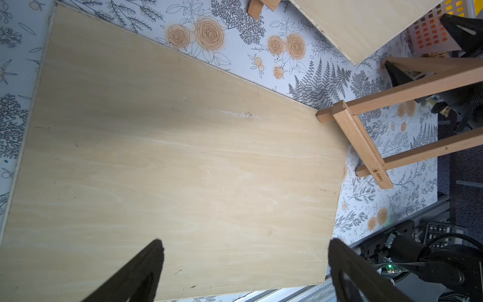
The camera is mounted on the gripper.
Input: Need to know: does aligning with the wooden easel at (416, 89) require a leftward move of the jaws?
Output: no
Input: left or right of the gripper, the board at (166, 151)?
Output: For the board at (166, 151), it's left.
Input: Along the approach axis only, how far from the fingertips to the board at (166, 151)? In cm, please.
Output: That'd be 13.0 cm.
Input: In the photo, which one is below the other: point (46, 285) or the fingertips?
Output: Point (46, 285) appears below the fingertips in the photo.
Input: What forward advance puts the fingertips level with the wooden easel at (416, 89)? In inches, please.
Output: That'd be 7.1 in.
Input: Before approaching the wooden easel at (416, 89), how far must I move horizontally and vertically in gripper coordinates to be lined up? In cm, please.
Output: Go 23.7 cm right and 5.2 cm up.
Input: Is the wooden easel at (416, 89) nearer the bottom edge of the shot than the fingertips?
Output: No.
